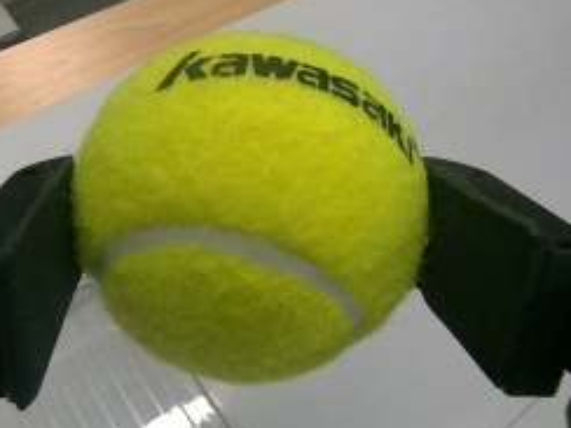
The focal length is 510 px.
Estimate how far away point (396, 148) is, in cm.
9.2
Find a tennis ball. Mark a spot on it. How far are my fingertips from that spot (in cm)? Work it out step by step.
Where the fingertips would meet: pixel (235, 214), depth ≈ 10.8 cm
Tennis ball: pixel (249, 185), depth ≈ 8.2 cm
Forward = object depth − fingertip depth = 8.2 − 10.8 = -2.6 cm
Right of the fingertips ≈ 0.1 cm
Down from the fingertips ≈ -0.3 cm
Distance = √(forward² + right² + down²) = √((-2.6)² + 0.1² + (-0.3)²) = 2.6 cm
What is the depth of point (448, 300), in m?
0.098
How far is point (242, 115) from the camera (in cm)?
8.4
